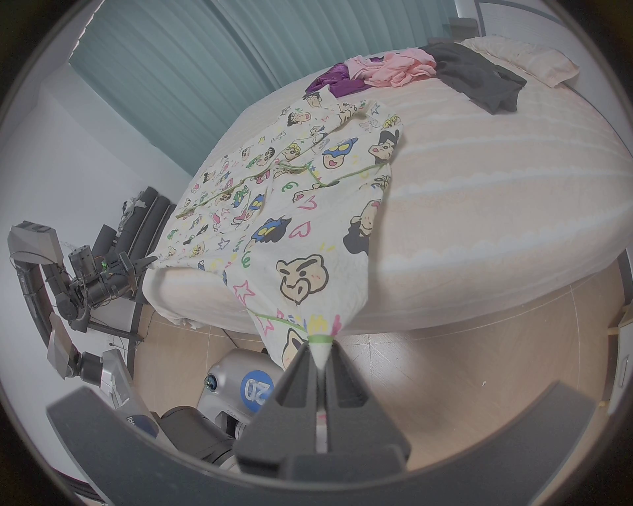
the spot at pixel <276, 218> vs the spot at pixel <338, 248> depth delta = 2.5 inches
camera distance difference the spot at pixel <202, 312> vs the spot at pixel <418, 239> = 5.8 inches
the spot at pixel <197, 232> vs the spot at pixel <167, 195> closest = The spot at pixel <197, 232>
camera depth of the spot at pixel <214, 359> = 27.0 inches
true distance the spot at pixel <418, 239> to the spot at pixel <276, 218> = 5.7 inches
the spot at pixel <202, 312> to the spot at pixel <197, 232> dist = 6.5 inches
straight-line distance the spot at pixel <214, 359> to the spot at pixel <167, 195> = 77.1 inches
